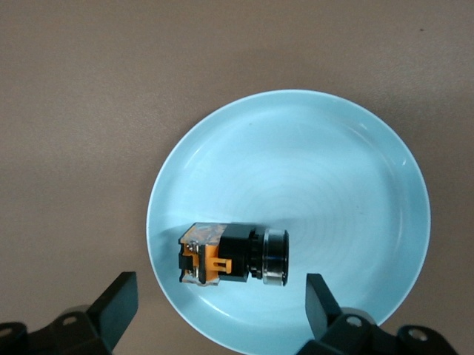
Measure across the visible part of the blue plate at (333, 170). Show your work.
Physical size: about 18.4 cm
Edge pixels: (152, 266), (420, 173)
Size in the image = sqrt((420 - 152)^2 + (266 - 173)^2) = 284 px
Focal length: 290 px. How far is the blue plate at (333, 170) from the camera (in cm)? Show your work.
Depth = focal length * physical size / size in the image = 290 * 18.4 / 284 = 18.8 cm
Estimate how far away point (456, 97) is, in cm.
19.2
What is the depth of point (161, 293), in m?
0.217
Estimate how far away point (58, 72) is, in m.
0.188
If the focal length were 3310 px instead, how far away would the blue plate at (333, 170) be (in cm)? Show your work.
Depth = focal length * physical size / size in the image = 3310 * 18.4 / 284 = 214.5 cm
